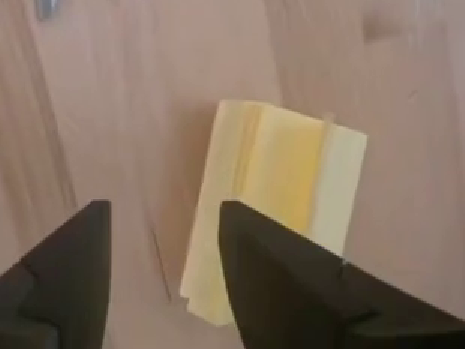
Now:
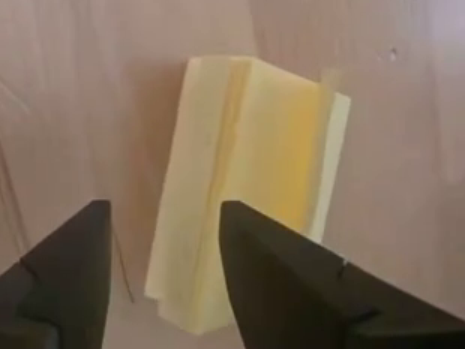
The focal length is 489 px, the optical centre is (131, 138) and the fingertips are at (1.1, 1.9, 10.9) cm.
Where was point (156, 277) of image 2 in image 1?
[189, 280]
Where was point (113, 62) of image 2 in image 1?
[158, 103]
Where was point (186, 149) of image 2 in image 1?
[217, 174]
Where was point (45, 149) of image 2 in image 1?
[102, 171]
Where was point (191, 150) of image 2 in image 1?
[221, 175]
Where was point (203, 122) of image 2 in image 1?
[231, 152]
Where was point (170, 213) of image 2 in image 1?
[200, 226]
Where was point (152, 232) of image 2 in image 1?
[188, 243]
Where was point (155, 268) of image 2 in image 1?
[188, 272]
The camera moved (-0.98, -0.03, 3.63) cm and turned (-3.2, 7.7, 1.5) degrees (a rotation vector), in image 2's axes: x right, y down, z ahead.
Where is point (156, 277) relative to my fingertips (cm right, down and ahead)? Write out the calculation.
In image 1: (189, 280)
Lens distortion: small
Corrected for the turn = (189, 280) rotated by (3.2, -7.7, -1.5) degrees = (126, 249)
Parallax in x = 126 − 156 = -30 px
Pixels from centre = 126 − 131 = -5 px
Depth = (focal length × move right − pixels from centre × move ahead) ÷ parallax = (489 × (-0.98) − (-5) × 3.63) ÷ (-30) = (-479.22 − (-18.15)) ÷ (-30) = -461.07 ÷ (-30) = 15.4 cm
Right of the camera = (x − centre x) × depth ÷ focal length = (156 − 131) × 15.4 ÷ 489 = 0.8 cm
Down from the camera = (y − centre y) × depth ÷ focal length = (277 − 138) × 15.4 ÷ 489 = 4.4 cm
Offset = (right, down, depth) − fingertips = (0.8, 4.4, 15.4) − (1.1, 1.9, 10.9) = (-0.3, 2.5, 4.5) cm
Between the fingers? no
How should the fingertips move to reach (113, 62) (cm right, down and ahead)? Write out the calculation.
In image 1: (158, 103)
Lens distortion: small
Corrected for the turn = (158, 103) rotated by (3.2, -7.7, -1.5) degrees = (91, 75)
Parallax in x = 91 − 113 = -22 px
Pixels from centre = 91 − 131 = -40 px
Depth = (focal length × move right − pixels from centre × move ahead) ÷ parallax = (489 × (-0.98) − (-40) × 3.63) ÷ (-22) = (-479.22 − (-145.2)) ÷ (-22) = -334.02 ÷ (-22) = 15.2 cm
Right of the camera = (x − centre x) × depth ÷ focal length = (113 − 131) × 15.2 ÷ 489 = -0.6 cm
Down from the camera = (y − centre y) × depth ÷ focal length = (62 − 138) × 15.2 ÷ 489 = -2.4 cm
Offset = (right, down, depth) − fingertips = (-0.6, -2.4, 15.2) − (1.1, 1.9, 10.9) = (-1.7, -4.3, 4.3) cm
Between the fingers? no
